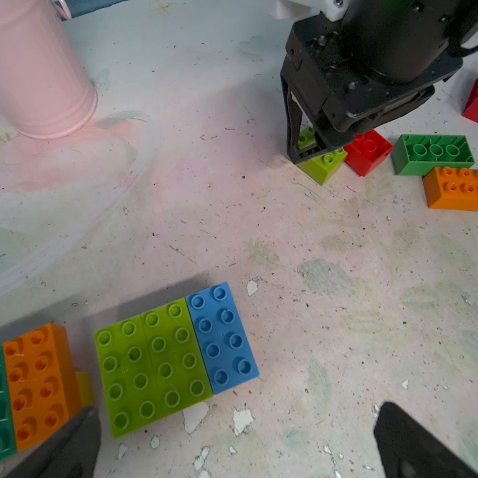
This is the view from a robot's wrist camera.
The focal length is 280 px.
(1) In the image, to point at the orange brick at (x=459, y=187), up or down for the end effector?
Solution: Up
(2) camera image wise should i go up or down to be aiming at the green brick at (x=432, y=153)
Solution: Up
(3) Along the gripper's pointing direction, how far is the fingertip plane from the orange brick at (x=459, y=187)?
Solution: 0.192 m
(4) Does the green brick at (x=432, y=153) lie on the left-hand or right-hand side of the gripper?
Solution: Right
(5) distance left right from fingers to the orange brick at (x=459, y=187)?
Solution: Right 0.203 m
